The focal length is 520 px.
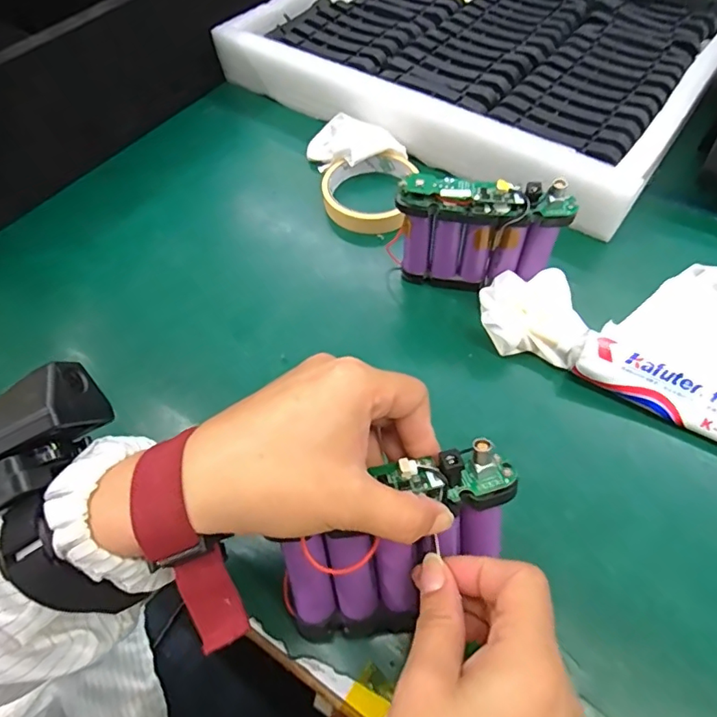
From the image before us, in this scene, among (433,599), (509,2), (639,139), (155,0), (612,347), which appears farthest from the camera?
(509,2)

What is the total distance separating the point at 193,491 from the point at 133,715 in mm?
310

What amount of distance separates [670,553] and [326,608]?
19.5 centimetres

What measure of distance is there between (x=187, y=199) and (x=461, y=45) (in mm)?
323

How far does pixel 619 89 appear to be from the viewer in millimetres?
457

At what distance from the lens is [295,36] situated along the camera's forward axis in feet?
1.771

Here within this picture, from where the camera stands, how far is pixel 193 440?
0.680 ft

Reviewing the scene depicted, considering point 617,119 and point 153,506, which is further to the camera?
point 617,119

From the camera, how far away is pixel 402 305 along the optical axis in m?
0.419

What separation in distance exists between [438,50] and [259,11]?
0.687 feet

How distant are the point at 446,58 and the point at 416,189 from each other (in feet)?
0.848

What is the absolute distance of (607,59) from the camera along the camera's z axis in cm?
48.4

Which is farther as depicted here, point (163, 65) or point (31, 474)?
point (163, 65)

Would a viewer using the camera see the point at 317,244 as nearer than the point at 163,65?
Yes

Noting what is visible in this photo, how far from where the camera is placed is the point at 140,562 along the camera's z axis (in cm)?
21.2

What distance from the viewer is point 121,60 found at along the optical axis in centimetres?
46.9

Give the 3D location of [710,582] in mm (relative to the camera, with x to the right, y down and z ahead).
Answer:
(194, 122, 287)

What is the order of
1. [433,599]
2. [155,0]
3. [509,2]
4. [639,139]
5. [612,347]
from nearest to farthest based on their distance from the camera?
[433,599] < [612,347] < [639,139] < [155,0] < [509,2]

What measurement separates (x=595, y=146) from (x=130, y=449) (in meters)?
0.412

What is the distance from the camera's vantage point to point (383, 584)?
260 millimetres

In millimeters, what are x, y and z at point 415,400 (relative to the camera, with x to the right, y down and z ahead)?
(26, 18, 233)

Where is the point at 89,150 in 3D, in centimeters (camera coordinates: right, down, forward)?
(-26.1, -20.3, 49.8)

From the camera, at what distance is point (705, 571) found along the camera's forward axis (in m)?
0.290
